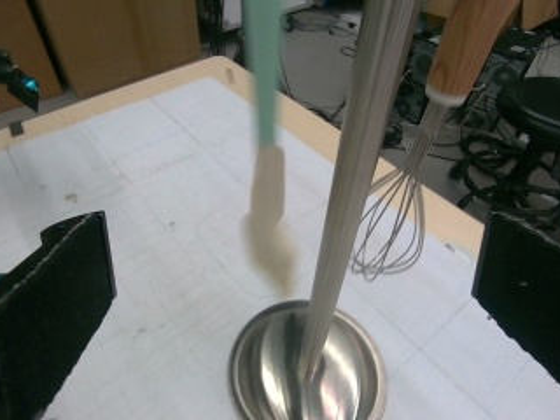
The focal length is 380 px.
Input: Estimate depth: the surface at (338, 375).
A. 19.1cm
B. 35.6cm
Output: B.
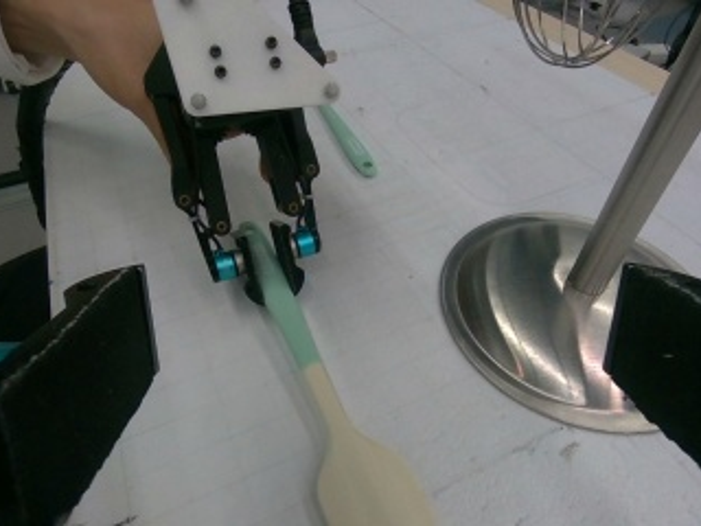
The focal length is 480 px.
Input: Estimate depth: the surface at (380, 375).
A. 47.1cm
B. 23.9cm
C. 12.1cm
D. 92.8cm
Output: B.
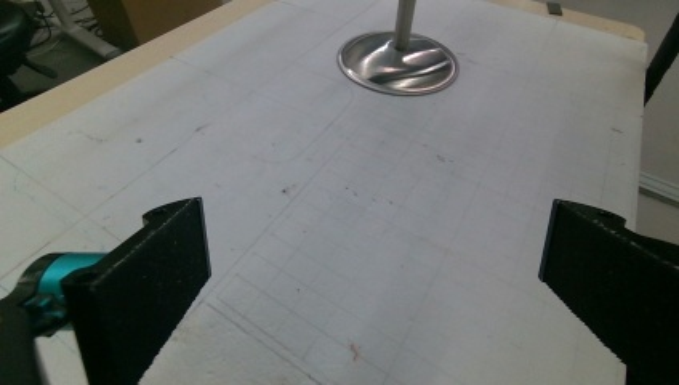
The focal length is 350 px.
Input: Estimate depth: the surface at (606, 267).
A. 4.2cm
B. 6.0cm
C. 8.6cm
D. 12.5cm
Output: B.
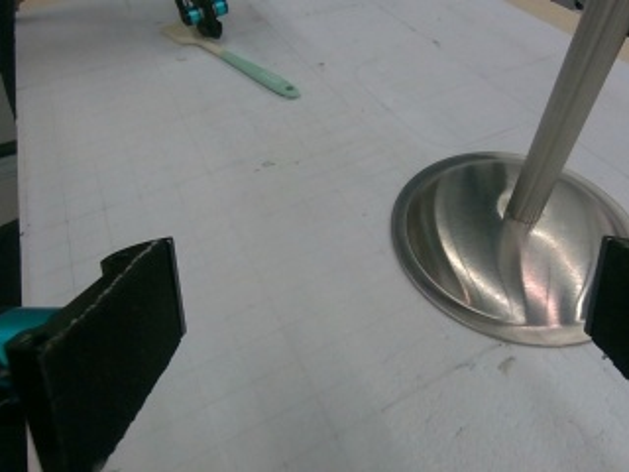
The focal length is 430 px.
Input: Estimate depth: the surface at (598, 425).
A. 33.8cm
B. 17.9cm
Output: B.
